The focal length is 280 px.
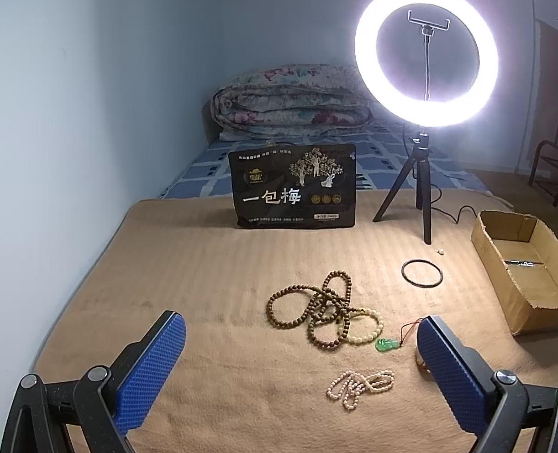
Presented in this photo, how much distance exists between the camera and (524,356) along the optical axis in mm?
238

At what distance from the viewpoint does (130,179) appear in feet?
2.111

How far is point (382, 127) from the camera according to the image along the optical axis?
1377mm

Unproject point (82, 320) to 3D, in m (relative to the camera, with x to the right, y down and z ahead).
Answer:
(-0.326, 0.149, 0.361)

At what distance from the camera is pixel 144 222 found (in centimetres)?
60.2

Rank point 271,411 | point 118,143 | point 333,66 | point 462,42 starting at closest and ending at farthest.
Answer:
point 271,411, point 462,42, point 118,143, point 333,66

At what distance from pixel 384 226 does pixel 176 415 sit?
1.595 feet

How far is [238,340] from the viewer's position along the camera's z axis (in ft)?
1.106

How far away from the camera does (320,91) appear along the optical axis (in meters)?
1.090

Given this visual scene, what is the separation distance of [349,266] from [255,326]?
0.608ft

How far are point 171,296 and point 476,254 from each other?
1.780 feet

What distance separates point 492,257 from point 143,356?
0.477 metres

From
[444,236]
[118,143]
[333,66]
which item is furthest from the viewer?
[333,66]

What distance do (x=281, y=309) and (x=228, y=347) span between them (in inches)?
3.69

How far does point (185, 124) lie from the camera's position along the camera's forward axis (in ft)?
3.178

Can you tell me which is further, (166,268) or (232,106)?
(232,106)

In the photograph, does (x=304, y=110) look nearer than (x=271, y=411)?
No

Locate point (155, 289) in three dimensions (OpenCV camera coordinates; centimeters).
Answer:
(-20.3, 10.2, 42.3)

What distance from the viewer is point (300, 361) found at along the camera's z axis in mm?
305

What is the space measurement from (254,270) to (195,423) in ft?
0.856

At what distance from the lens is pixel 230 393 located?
272mm

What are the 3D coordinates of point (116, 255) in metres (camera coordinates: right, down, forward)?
(-0.333, 0.057, 0.506)

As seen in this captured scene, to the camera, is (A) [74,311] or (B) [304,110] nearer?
(A) [74,311]
